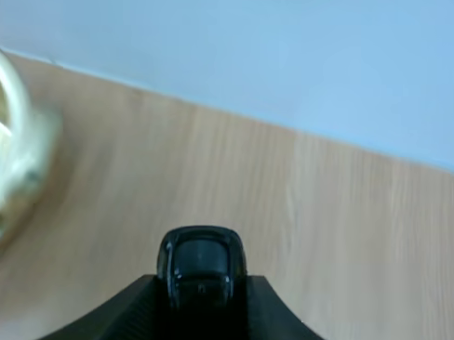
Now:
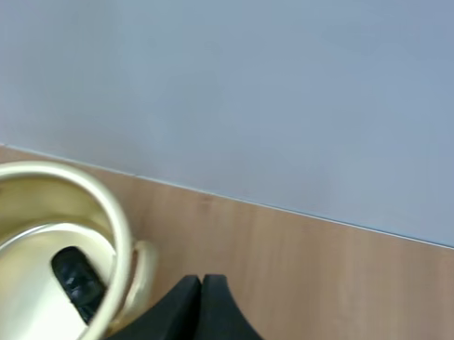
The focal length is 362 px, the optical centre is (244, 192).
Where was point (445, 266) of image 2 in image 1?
[395, 178]
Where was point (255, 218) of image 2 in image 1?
[194, 119]
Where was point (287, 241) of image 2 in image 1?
[230, 145]
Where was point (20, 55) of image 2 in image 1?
out of view
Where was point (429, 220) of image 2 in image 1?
[384, 124]
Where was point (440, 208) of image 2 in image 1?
[398, 107]
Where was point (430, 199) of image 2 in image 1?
[388, 94]
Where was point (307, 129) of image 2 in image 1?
out of view
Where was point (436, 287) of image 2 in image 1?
[385, 199]
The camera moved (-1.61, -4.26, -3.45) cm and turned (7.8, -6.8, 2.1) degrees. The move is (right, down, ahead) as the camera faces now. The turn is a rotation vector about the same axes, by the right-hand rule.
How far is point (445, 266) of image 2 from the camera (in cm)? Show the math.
In image 1: (395, 178)
Lens distortion: small
With the camera's turn undone = (395, 178) rotated by (-7.8, 6.8, -2.1) degrees = (449, 221)
Parallax in y = 221 - 266 = -45 px
Pixels from centre = 221 - 192 = 29 px
Depth = (focal length * move down - pixels from centre * move ahead) / parallax = (362 * (-4.26) - 29 * (-3.45)) / (-45) = (-1542.12 - (-100.05)) / (-45) = -1442.07 / (-45) = 32.0 cm
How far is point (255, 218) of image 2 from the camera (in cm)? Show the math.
In image 1: (194, 119)
Lens distortion: small
With the camera's turn undone = (194, 119) rotated by (-7.8, 6.8, -2.1) degrees = (236, 171)
Parallax in y = 171 - 218 = -47 px
Pixels from centre = 171 - 192 = -21 px
Depth = (focal length * move down - pixels from centre * move ahead) / parallax = (362 * (-4.26) - (-21) * (-3.45)) / (-47) = (-1542.12 - 72.45) / (-47) = -1614.57 / (-47) = 34.4 cm
